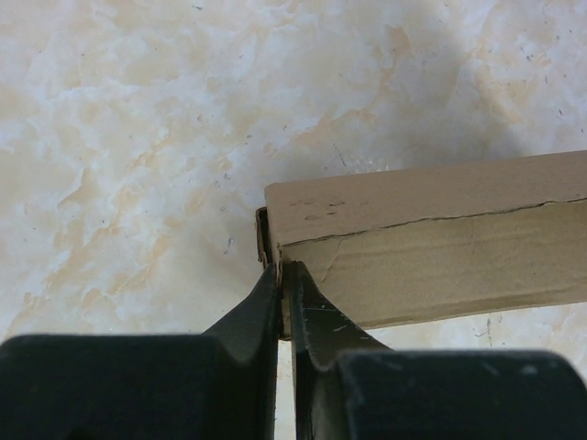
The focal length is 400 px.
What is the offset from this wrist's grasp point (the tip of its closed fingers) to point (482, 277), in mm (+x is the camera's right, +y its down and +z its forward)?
(84, 5, 23)

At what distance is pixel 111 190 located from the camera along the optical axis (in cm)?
23.2

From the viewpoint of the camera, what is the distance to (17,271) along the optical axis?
226 millimetres

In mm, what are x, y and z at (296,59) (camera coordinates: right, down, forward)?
(2, -99, 244)

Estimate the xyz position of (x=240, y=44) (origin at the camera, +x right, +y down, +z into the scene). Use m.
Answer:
(-0.032, -0.108, 0.241)

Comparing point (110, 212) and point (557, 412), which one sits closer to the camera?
point (557, 412)

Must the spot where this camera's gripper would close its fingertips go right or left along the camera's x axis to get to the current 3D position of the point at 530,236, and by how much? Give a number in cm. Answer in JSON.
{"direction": "right", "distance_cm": 10.6}

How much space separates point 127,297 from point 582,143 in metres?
0.306

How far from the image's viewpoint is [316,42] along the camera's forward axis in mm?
246

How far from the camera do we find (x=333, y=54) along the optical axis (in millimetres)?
247

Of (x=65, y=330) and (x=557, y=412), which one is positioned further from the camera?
(x=65, y=330)

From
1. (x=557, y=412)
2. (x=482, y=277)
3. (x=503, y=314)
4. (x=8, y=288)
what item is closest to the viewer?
(x=557, y=412)

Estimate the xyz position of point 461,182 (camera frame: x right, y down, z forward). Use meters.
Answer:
(0.066, -0.015, 0.156)

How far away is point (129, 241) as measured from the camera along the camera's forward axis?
0.764 ft

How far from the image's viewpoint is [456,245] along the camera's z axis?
0.170 meters

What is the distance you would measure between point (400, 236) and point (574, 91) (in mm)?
190

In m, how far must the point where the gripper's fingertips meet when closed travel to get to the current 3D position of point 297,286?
0.033

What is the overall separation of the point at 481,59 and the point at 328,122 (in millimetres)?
109

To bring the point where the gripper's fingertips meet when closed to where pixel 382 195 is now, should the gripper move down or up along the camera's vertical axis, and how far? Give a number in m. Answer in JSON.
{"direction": "up", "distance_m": 0.028}

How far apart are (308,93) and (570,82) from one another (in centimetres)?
17.4

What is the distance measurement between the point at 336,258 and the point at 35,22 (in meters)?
0.226

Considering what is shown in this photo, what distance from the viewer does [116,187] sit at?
0.233 meters

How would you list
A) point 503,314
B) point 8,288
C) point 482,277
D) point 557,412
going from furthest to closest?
point 503,314 > point 8,288 > point 482,277 > point 557,412

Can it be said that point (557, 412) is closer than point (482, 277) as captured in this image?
Yes

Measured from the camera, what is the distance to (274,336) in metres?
0.081

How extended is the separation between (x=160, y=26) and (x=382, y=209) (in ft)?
0.610

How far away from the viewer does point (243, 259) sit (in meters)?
0.239
